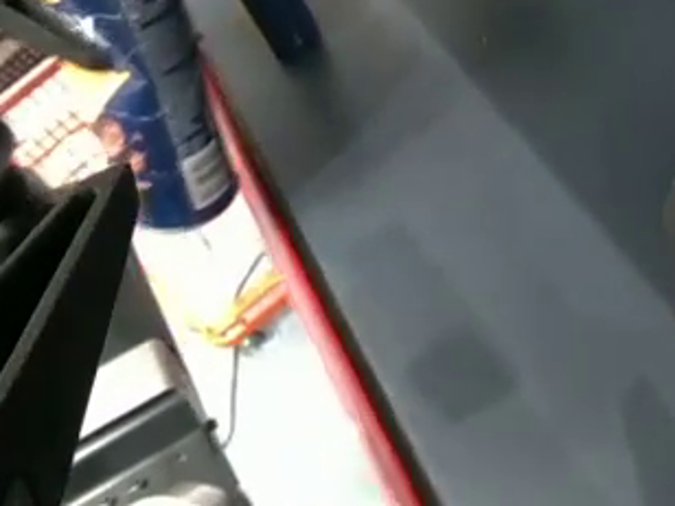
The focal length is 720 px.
In this photo, of the spot at (x=406, y=467) and the spot at (x=325, y=483), the one closer to the camera is the spot at (x=406, y=467).
Between the spot at (x=406, y=467) and the held can at (x=132, y=16), the distance is 9.0in.
The estimated depth of the held can at (x=132, y=16) from the camera is 11.4in.
Measured from the camera, the farther of the spot at (x=662, y=301) and the spot at (x=134, y=474) is the spot at (x=134, y=474).
The distance from the camera to the spot at (x=244, y=307) comes out to 55.8in.
The depth of the spot at (x=336, y=355) is 14.4in.
The depth of the spot at (x=502, y=474) is 12.3in.
